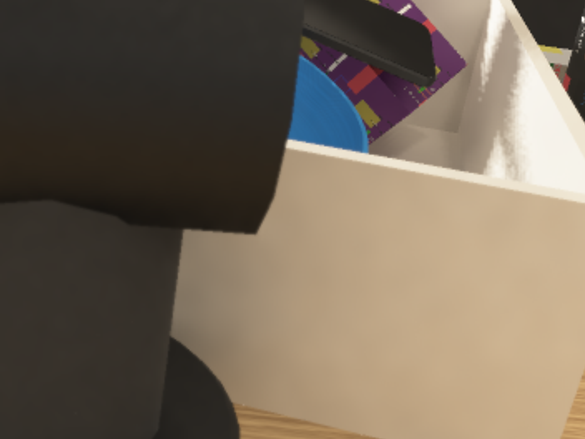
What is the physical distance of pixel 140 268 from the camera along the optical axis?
255 mm

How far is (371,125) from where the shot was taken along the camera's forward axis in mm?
621

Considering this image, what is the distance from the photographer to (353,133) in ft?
1.593

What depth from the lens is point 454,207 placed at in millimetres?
337

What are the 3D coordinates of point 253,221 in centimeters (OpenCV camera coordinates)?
(-1.1, 0.1, 24.3)

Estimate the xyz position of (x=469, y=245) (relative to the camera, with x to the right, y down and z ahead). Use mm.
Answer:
(64, 9, 343)

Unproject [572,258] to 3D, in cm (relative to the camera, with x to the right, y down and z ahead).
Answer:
(9.9, 1.3, 34.1)

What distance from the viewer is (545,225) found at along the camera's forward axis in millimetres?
337

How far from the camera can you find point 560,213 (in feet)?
1.096

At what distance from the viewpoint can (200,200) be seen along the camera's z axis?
0.754ft

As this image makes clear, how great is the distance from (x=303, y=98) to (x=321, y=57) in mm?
112

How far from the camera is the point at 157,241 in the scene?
0.255 m

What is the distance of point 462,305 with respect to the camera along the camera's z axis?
354 millimetres
